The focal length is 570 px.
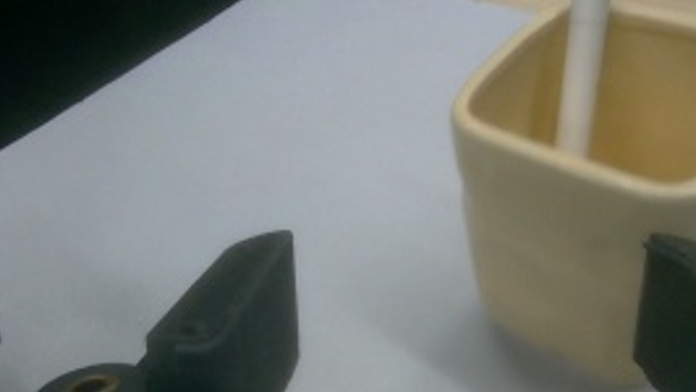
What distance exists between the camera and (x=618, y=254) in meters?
0.150

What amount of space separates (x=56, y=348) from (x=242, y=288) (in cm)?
25.8

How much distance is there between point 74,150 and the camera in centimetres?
41.8

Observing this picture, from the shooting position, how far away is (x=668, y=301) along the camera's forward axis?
0.086 meters

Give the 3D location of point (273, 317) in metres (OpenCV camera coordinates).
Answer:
(-0.011, 0.018, 0.086)

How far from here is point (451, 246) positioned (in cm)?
27.6

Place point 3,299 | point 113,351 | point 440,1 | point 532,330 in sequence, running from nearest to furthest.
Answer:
point 532,330 → point 113,351 → point 3,299 → point 440,1

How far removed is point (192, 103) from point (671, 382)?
389mm

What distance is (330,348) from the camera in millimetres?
253

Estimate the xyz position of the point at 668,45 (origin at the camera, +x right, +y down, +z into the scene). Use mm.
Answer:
(108, -51, 183)

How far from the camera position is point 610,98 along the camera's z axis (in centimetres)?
21.0

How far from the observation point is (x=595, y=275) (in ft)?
0.532

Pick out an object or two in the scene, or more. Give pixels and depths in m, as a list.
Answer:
- white pen (584, 35): 0.186 m
- cup (608, 218): 0.144 m

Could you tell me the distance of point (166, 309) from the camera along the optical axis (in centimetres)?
29.4

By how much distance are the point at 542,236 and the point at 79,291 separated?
10.00 inches

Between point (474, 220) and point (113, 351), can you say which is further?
point (113, 351)

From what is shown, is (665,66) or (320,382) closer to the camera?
(665,66)
